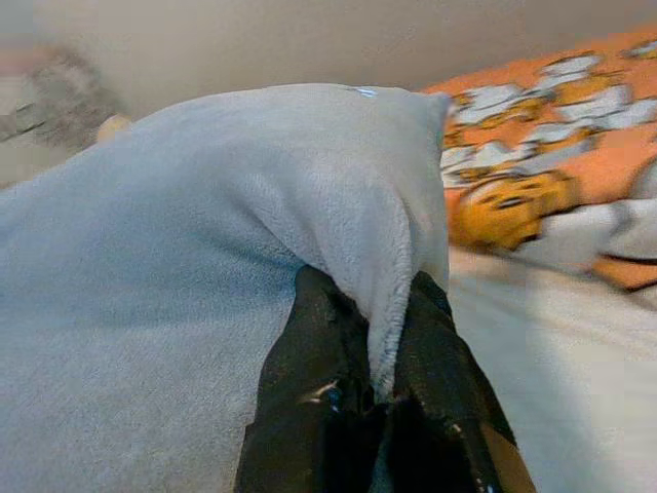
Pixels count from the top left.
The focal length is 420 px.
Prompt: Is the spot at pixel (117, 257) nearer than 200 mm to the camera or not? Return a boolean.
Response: true

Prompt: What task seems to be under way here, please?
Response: Gripping and lifting a soft cloth

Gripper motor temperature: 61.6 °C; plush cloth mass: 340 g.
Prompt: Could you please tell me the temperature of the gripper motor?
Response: The gripper motor's temperature is 61.6 °C.

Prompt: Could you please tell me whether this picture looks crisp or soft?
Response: Rather soft and slightly blurry

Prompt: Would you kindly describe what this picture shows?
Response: A dark two-fingered gripper is pinching a pale blue-grey plush cloth above a white surface, with an orange cartoon-print fabric to the right.

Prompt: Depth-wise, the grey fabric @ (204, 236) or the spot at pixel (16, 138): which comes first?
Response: the grey fabric @ (204, 236)

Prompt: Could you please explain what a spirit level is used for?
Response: A spirit level is used to check whether a surface is perfectly horizontal or vertical.

